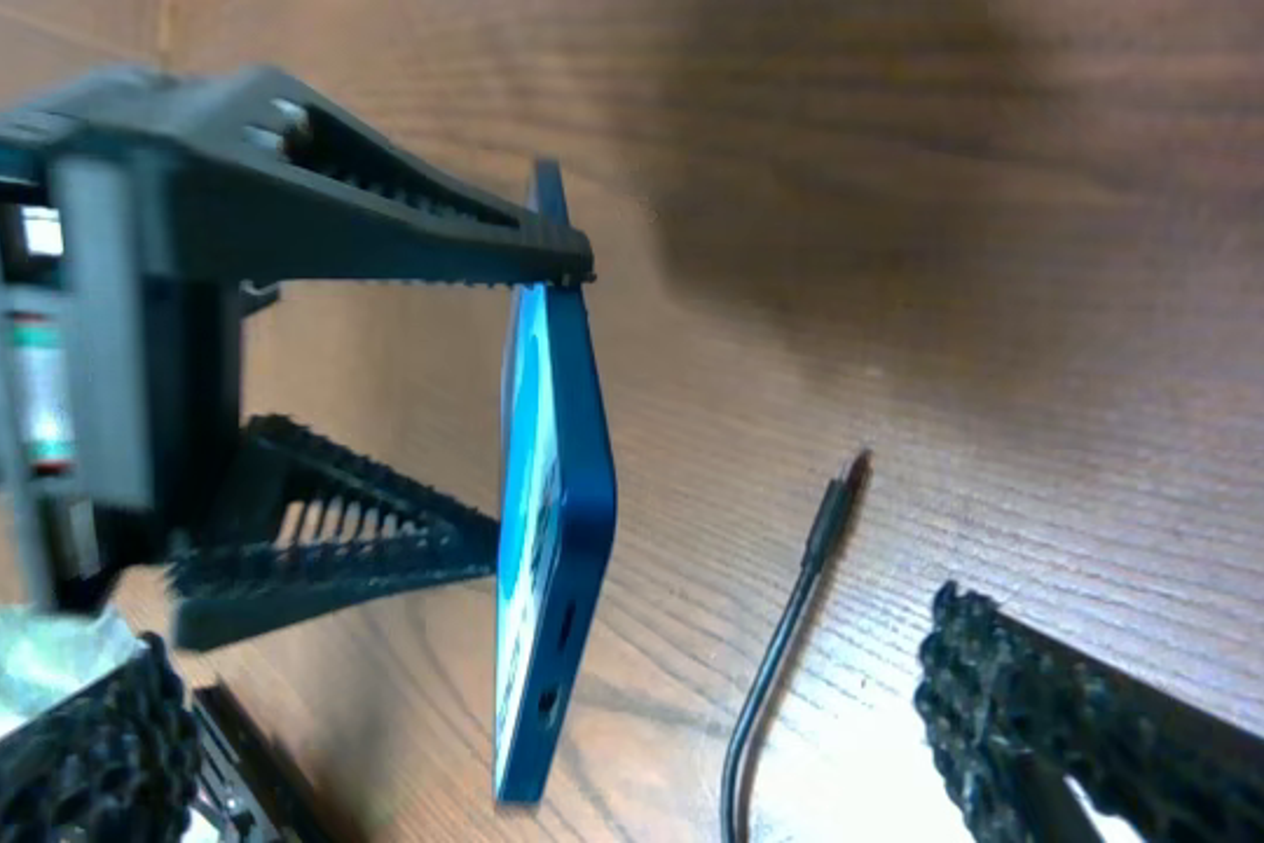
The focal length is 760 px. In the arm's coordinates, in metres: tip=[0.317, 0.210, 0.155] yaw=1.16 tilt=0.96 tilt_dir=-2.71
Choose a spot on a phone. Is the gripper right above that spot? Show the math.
Phone: at (555, 441)
Where the gripper would land: (598, 683)
Error right in the image ~ 0.000 m
Error up in the image ~ 0.033 m
Image right, in the arm's axes = (cos(yaw), sin(yaw)) = (cos(1.16), sin(1.16)) = (0.399, 0.917)
Image up, in the arm's axes = (-sin(yaw), cos(yaw)) = (-0.917, 0.399)
Move = error right * image right + error up * image up = 0.000 * (0.399, 0.917) + 0.033 * (-0.917, 0.399) = (-0.030, 0.013) m
Goal = tip + move = (0.317, 0.210) + (-0.030, 0.013) = (0.287, 0.223) m
Length of the move = sqrt((-0.030)**2 + 0.013**2) = 0.033 m
Lined up (within 0.02 m)? 0.033 >= 0.02, so no
